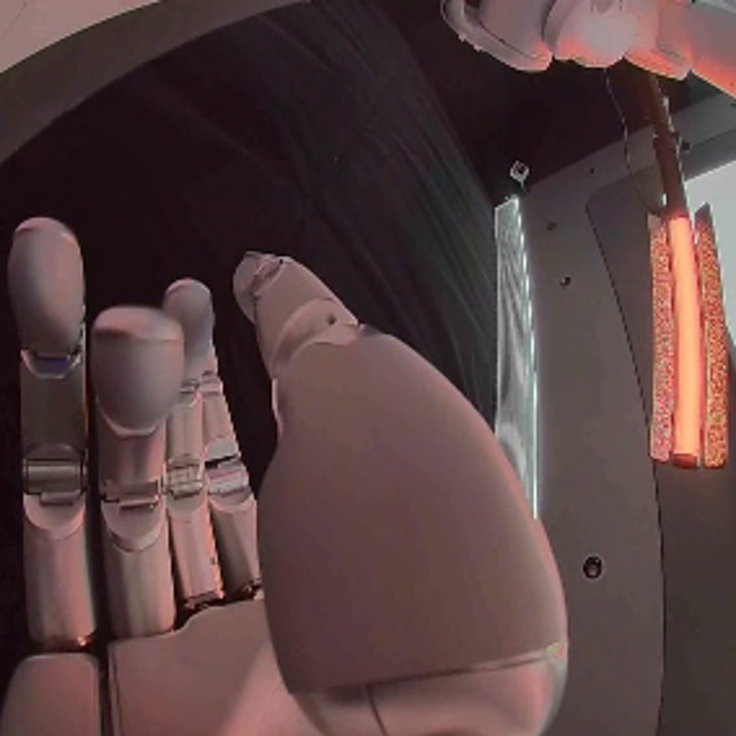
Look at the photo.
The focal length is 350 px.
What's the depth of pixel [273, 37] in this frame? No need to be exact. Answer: 1046 mm
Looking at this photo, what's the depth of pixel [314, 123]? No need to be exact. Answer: 1097 mm
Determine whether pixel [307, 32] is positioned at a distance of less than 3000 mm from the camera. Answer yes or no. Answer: yes
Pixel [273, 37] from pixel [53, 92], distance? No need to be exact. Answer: 1179 mm
